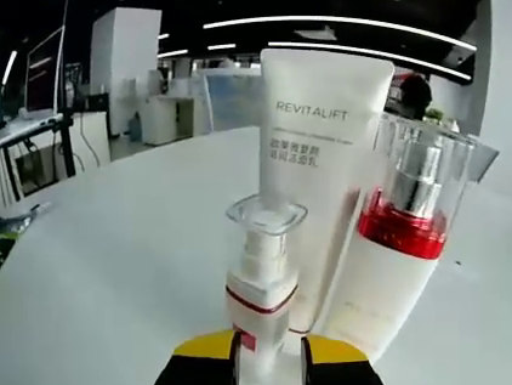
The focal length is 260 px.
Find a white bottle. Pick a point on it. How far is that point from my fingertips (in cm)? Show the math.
Where the fingertips would meet: at (290, 322), depth ≈ 12.8 cm
White bottle: at (261, 283), depth ≈ 10.4 cm
Forward = object depth - fingertip depth = 10.4 - 12.8 = -2.4 cm
Right of the fingertips ≈ -1.4 cm
Down from the fingertips ≈ -2.8 cm
Distance = √(forward² + right² + down²) = √((-2.4)² + (-1.4)² + (-2.8)²) = 3.9 cm
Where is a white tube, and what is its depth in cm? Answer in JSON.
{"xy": [326, 97], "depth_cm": 9.4}
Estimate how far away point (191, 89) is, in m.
2.808
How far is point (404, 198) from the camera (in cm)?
8.7
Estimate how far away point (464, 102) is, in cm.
407.5
